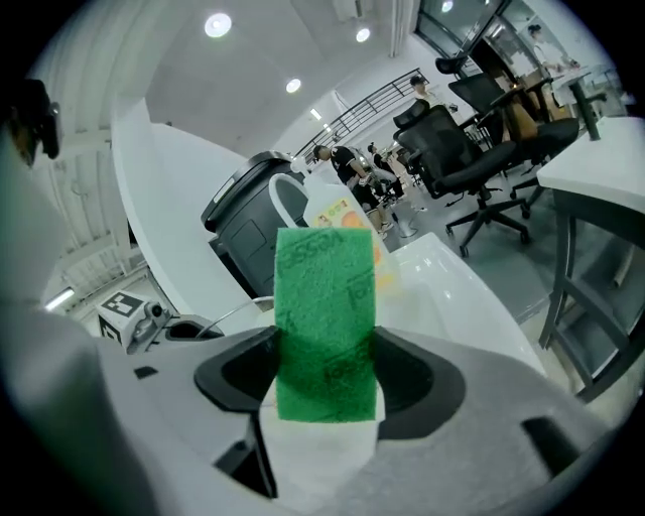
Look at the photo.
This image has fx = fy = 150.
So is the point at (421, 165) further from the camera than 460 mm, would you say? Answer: yes
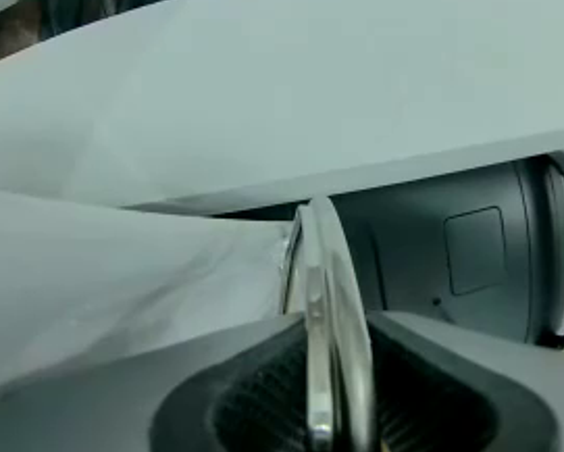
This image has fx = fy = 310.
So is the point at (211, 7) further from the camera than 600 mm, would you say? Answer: no
